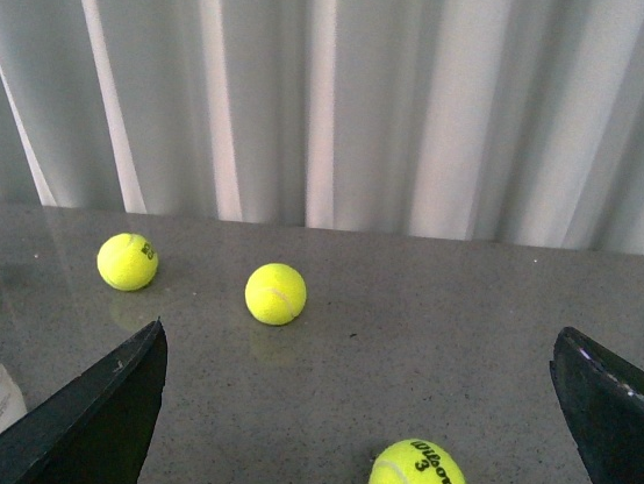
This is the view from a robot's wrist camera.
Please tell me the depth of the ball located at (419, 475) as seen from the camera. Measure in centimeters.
about 30.4 cm
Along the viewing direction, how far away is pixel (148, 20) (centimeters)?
about 58.5 cm
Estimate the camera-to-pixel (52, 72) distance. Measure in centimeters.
about 63.2 cm
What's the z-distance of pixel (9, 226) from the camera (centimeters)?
about 69.2 cm
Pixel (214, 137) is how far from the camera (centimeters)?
about 66.3 cm
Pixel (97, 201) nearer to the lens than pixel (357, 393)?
no
